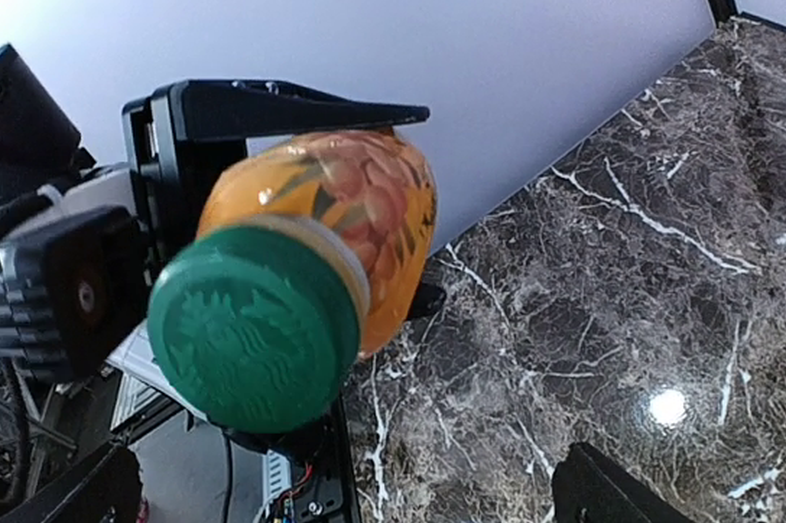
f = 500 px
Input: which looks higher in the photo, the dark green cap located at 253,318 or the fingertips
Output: The dark green cap located at 253,318.
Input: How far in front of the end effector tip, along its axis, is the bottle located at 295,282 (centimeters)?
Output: 0.7 cm.
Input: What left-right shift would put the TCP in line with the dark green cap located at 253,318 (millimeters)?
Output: 16 mm to the left.
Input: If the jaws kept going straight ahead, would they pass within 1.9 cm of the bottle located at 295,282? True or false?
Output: False
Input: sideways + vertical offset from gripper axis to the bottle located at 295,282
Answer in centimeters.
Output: 0.9 cm to the left, 4.4 cm up.
